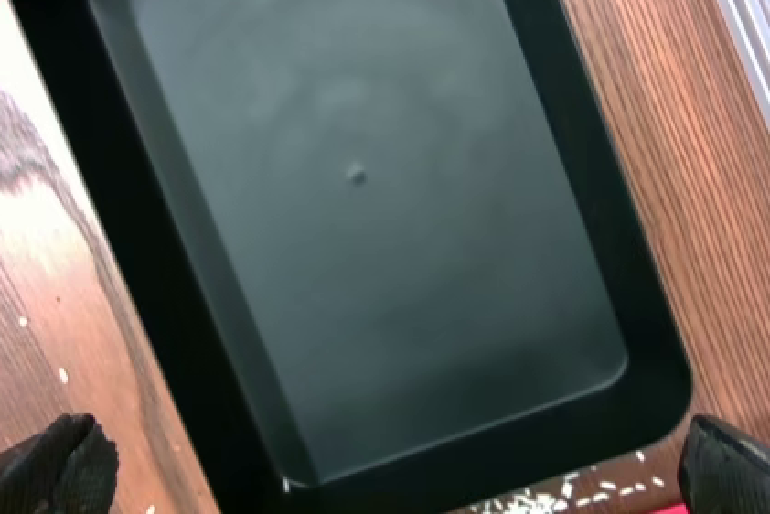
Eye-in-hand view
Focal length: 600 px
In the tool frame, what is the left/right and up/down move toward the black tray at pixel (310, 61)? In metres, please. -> 0.038 metres left, then 0.028 metres up
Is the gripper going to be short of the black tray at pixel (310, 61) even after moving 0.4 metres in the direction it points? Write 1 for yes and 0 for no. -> 0
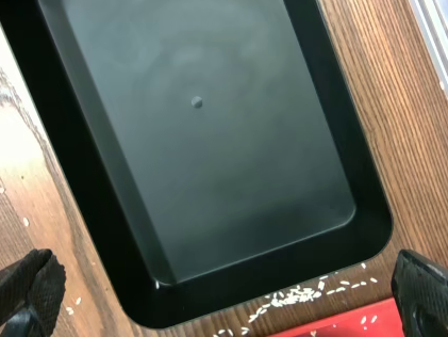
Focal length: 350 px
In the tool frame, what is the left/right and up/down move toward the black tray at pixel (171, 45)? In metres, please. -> 0.040 metres left, then 0.027 metres up
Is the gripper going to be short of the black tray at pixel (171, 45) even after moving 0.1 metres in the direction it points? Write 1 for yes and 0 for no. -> 1
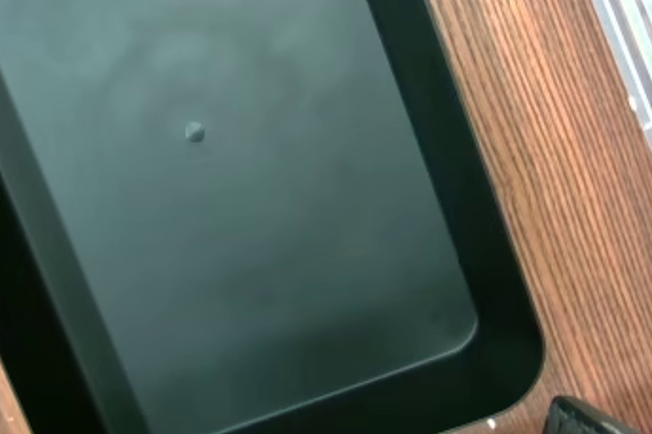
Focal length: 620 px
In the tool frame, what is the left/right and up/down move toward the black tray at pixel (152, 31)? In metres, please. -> 0.039 metres left, then 0.027 metres up
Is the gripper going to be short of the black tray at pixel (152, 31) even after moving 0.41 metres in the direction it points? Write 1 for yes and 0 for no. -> 0
